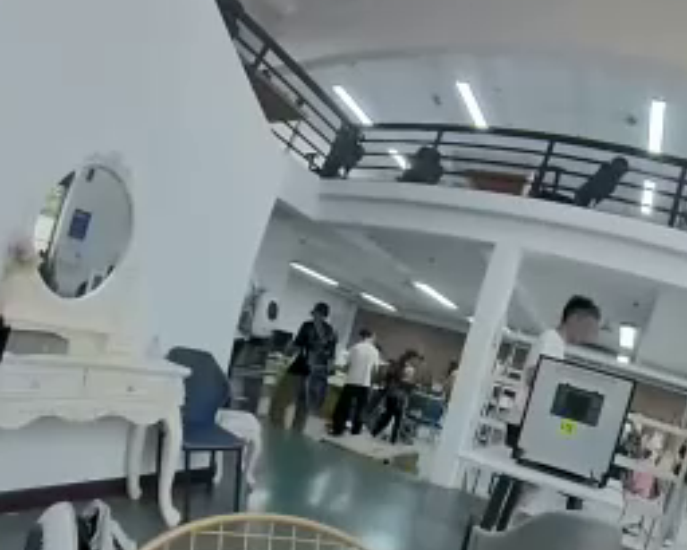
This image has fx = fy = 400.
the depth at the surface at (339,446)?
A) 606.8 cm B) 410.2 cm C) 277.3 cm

B)

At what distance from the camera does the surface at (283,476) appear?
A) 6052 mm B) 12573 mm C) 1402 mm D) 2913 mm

D)

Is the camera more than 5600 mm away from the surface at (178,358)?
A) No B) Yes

A)

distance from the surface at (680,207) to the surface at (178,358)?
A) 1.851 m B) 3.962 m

B)

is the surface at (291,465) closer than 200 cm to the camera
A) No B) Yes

A)

